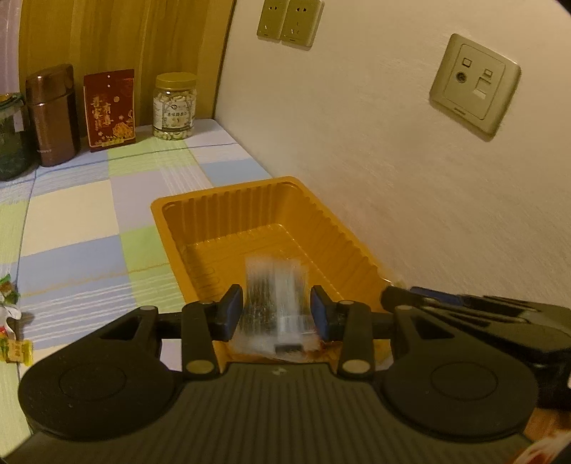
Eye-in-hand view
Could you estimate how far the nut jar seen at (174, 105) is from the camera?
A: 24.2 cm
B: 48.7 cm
B
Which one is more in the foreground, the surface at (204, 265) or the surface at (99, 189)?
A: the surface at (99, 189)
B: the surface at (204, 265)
B
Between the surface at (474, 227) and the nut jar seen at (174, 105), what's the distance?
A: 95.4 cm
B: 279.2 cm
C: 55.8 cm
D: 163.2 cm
C
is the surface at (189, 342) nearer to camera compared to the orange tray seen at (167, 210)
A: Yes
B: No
A
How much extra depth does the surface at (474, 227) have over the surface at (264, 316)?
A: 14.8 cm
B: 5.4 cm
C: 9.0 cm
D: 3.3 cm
C
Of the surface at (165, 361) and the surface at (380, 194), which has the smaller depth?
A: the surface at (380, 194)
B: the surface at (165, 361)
B
